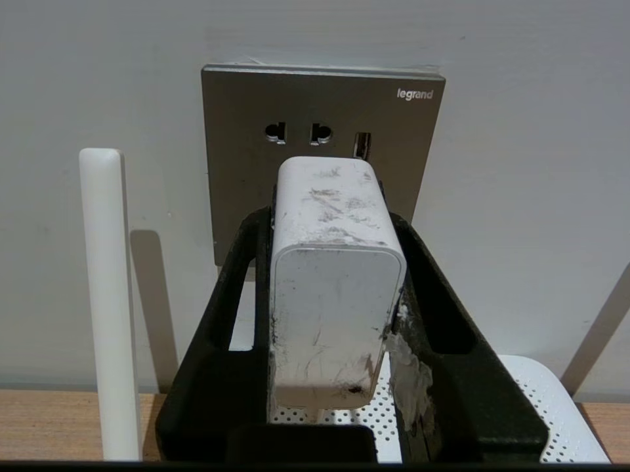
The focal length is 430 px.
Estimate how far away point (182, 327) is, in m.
0.226
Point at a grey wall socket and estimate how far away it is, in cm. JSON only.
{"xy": [247, 164], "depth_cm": 16.4}
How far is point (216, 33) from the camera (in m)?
0.147
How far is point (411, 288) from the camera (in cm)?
10.0
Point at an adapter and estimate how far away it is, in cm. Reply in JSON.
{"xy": [333, 276], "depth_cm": 9.5}
